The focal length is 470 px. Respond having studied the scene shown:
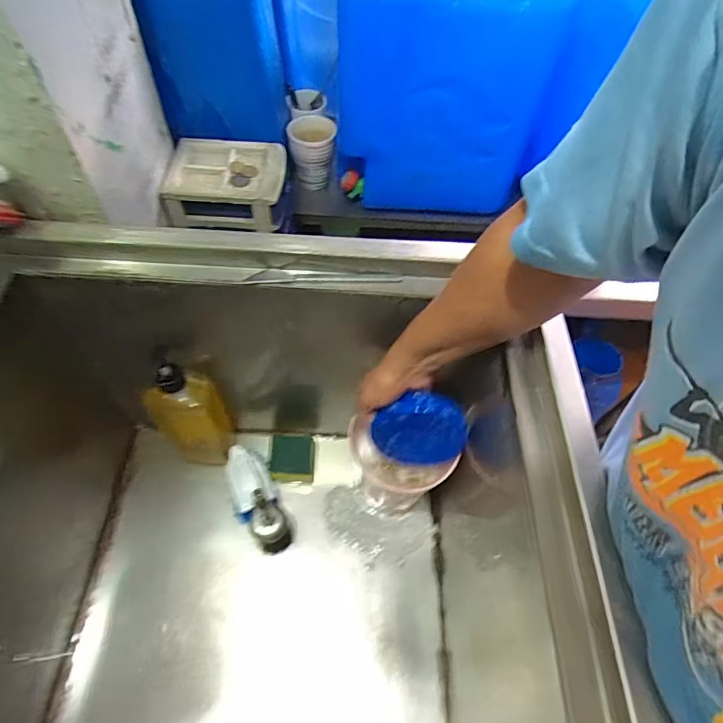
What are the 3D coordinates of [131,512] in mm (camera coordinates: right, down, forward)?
(-363, 238, 737)

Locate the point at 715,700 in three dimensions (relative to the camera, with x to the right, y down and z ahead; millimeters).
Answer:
(189, 181, 248)

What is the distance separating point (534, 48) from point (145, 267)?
0.606 meters

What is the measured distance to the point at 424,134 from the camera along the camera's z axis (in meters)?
0.741

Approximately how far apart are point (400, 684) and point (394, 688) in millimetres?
10

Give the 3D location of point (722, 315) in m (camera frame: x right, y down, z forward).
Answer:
(0.147, -0.019, 0.189)

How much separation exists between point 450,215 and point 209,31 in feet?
1.619

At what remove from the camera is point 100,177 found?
498mm

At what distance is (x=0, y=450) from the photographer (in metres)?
0.685

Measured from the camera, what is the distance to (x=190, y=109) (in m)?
0.719

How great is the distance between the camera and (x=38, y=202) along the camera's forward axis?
48.8 centimetres

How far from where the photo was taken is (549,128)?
0.762 meters

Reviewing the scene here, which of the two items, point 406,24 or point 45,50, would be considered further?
point 406,24

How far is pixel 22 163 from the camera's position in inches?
17.87

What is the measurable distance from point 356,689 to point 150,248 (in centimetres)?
63.2

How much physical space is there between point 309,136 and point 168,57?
298mm

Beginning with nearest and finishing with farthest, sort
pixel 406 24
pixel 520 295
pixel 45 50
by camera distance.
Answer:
pixel 520 295, pixel 45 50, pixel 406 24

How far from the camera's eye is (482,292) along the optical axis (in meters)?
0.402

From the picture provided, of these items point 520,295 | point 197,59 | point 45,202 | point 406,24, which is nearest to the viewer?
point 520,295

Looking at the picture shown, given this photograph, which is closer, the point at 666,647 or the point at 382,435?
the point at 666,647

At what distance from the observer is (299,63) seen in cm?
111.8

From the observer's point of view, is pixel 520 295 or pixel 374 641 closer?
pixel 520 295

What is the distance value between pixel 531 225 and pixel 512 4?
0.506 m
